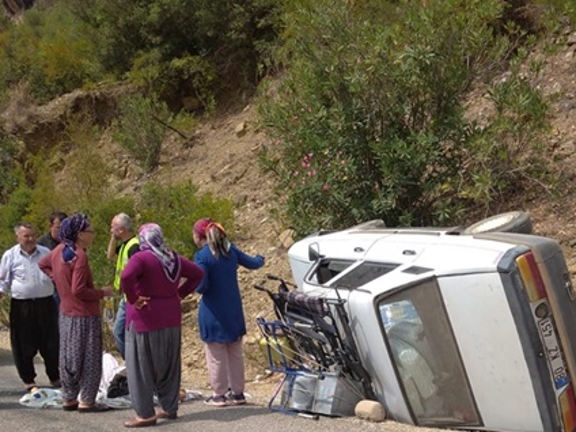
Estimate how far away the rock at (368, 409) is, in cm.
797.5
